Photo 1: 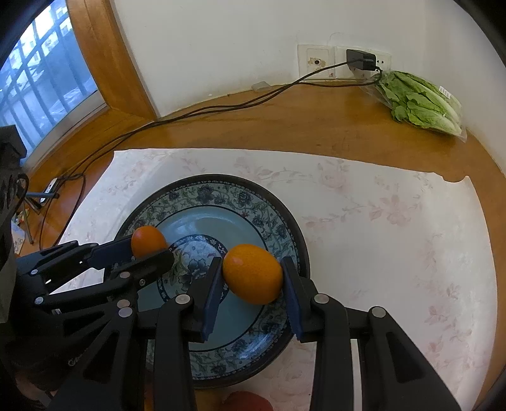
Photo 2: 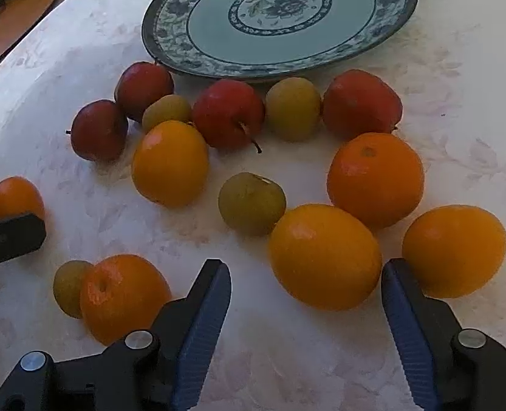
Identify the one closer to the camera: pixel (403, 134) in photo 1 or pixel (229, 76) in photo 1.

Pixel (403, 134) in photo 1.

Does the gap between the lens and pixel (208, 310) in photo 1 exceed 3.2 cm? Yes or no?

Yes.

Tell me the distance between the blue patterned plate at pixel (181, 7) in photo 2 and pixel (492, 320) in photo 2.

26.1 cm.

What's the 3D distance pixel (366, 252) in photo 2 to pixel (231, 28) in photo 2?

17.1 cm.

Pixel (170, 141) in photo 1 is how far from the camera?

29.6 cm.

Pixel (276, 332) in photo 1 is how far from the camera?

10.2 cm.

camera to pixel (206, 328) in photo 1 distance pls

6.4 cm.

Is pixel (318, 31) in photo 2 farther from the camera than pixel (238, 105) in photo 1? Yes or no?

No.

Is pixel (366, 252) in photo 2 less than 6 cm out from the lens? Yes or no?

No.

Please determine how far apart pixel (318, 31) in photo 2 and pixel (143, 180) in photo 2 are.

13.1 cm.

